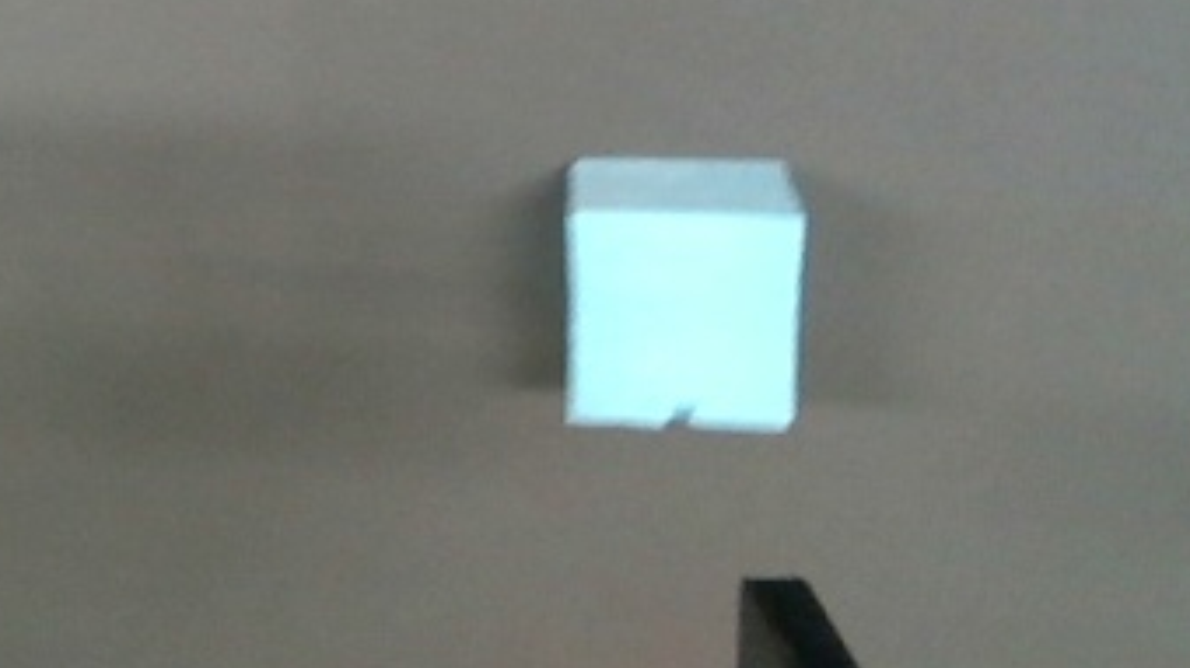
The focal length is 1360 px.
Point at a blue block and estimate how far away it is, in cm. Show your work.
Location: (680, 246)
Opposite edges: (568, 293), (799, 293)
Apparent size = 799 - 568 = 231 px
Actual size: about 6.0 cm
Distance = focal length * actual size / apparent size = 1360 * 6.0 / 231 = 35.3 cm
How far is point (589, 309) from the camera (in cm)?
35.9
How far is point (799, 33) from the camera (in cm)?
39.6
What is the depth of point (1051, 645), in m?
0.427
